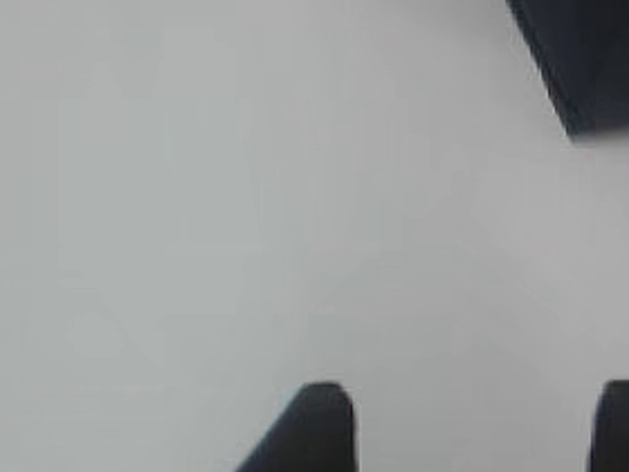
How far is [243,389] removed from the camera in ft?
0.99

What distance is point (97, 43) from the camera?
369 millimetres

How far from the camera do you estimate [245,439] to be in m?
0.30

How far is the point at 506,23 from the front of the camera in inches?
14.39
